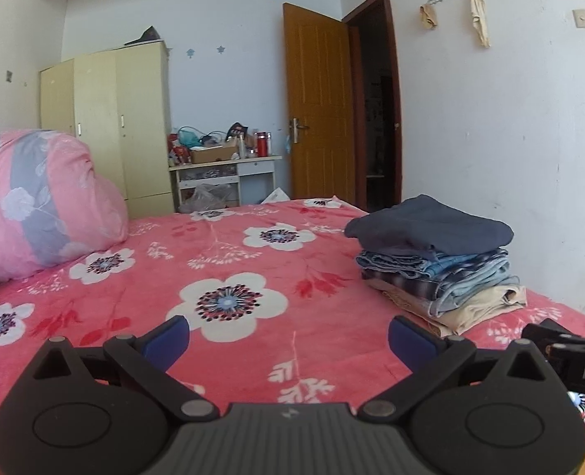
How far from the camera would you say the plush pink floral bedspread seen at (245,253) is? Roughly 0.84 m
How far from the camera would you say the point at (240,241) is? Roughly 0.94 m
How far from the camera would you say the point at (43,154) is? Roughly 0.71 m
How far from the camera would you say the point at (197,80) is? Roughly 2.29 m
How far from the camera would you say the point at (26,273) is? Roughly 0.67 m
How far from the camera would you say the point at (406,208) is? Roughly 0.61 m
